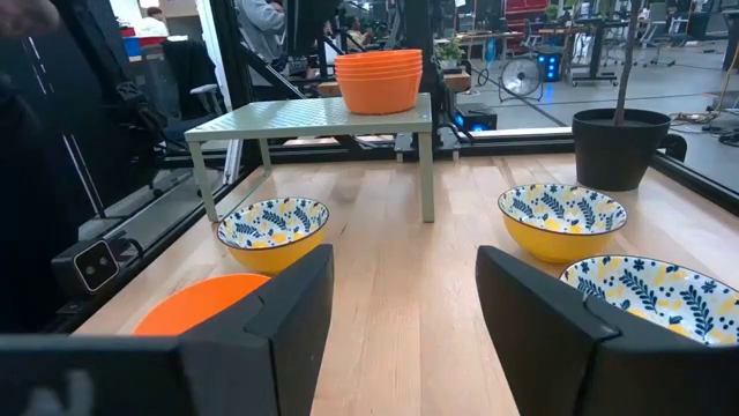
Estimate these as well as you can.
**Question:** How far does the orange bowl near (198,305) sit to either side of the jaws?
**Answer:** 160 mm left

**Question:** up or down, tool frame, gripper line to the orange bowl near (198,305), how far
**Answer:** 139 mm down

